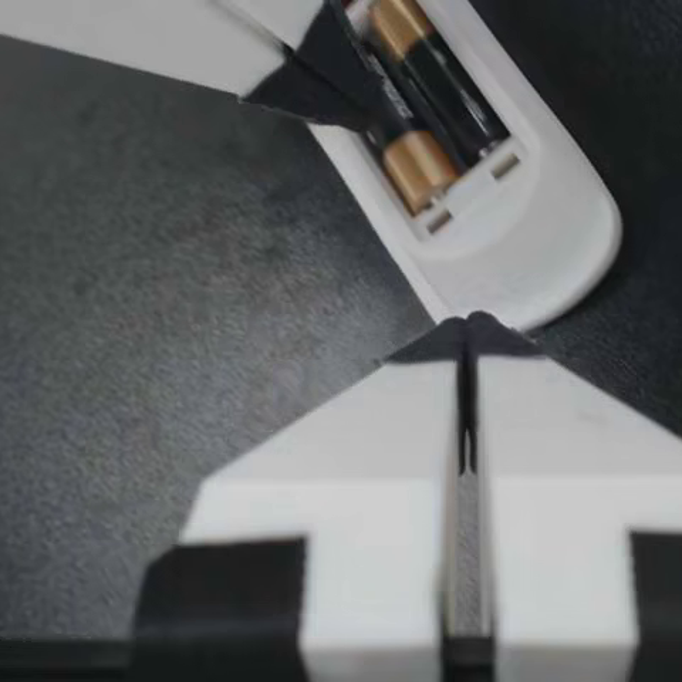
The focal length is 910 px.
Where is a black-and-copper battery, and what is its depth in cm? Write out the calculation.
Position in the image: (418, 50)
Edge pixels: (418, 87), (456, 59)
Size in the image = √((456 - 418)² + (87 - 59)²) = 47 px
True size ≈ 1.1 cm
Depth = focal length · true size / size in the image = 910 · 1.1 / 47 = 21.3 cm
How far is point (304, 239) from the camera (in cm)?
25.3
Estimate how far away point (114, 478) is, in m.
0.28
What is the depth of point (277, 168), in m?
0.26
